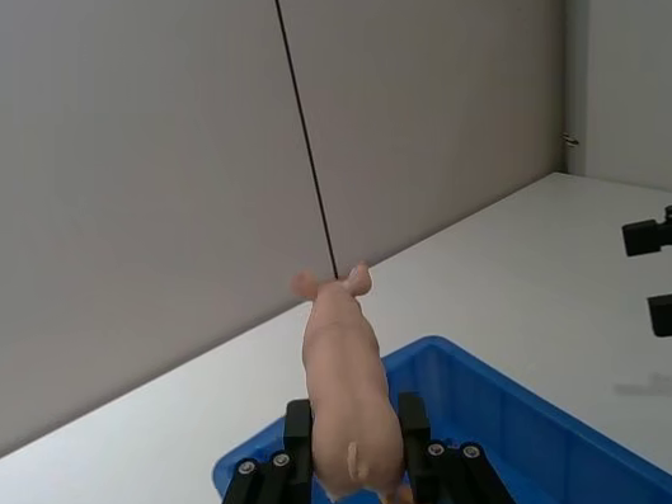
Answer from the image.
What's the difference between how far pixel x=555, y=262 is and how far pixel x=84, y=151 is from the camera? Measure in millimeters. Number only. 148
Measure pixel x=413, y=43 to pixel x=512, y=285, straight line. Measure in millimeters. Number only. 293
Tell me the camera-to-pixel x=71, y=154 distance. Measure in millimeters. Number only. 399
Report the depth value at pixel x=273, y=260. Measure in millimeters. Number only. 536
